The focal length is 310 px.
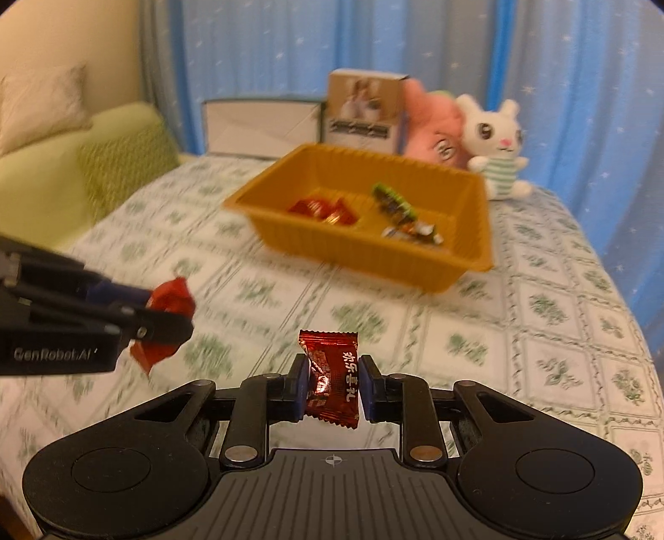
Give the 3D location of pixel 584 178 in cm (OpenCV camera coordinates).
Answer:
(62.4, -23.8, 57.6)

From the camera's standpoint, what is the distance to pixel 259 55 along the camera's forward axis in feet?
2.858

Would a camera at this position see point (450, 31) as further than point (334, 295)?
Yes

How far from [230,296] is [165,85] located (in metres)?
1.403

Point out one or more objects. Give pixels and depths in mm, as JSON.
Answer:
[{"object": "dark red candy", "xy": [332, 377], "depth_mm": 136}]

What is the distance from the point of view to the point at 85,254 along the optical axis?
350mm

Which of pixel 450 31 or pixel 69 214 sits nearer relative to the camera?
pixel 450 31

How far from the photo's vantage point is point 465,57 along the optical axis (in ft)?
1.751

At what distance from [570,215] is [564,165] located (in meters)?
0.192

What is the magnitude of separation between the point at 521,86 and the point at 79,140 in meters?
1.466

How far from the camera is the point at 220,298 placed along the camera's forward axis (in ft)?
0.971

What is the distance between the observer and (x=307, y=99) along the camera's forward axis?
520mm

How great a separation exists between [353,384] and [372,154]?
0.369m

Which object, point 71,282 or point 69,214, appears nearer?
point 71,282

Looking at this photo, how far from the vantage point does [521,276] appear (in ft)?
1.092

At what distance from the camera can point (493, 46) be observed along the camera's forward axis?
49.7 centimetres

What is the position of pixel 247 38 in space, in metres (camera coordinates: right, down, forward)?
(-0.292, -0.813, 0.857)

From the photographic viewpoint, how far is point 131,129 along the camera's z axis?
103.8 cm
